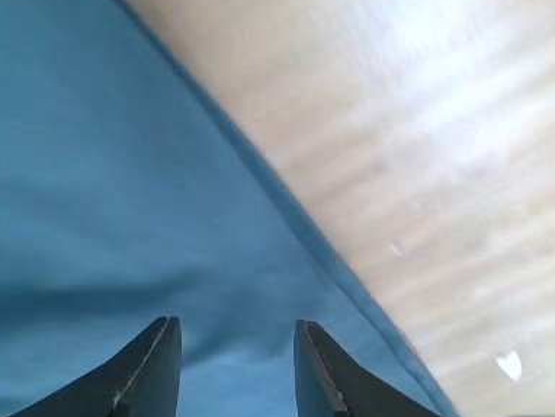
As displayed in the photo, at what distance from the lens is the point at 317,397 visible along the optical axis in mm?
96

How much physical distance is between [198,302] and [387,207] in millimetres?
85

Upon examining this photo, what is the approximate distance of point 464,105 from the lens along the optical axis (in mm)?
203

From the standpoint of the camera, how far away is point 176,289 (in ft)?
0.749

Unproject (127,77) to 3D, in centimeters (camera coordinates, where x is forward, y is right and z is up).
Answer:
(18.9, -5.0, 4.3)

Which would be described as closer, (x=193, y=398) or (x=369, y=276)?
(x=369, y=276)

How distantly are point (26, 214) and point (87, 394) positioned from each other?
5.53 inches

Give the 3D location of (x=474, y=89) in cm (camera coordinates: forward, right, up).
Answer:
(20.1, 6.7, 4.0)

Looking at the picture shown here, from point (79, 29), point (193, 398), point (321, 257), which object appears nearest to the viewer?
point (79, 29)

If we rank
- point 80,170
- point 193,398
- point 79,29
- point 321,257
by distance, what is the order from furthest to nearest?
point 193,398
point 321,257
point 80,170
point 79,29

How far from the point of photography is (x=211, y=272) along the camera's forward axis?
0.226 meters

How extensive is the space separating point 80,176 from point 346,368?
0.449ft

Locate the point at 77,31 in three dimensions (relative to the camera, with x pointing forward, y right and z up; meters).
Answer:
(0.181, -0.063, 0.056)

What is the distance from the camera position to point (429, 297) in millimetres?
240

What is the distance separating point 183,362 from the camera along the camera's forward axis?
0.806 feet

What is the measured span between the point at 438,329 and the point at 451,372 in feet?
0.093

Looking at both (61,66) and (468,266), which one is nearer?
(61,66)

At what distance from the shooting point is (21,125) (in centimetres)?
19.2

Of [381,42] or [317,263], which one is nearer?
[381,42]

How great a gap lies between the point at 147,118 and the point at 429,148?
0.100m

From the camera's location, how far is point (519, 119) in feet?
0.681

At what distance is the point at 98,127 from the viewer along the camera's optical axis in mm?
195

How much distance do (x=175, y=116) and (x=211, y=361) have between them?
0.364 ft
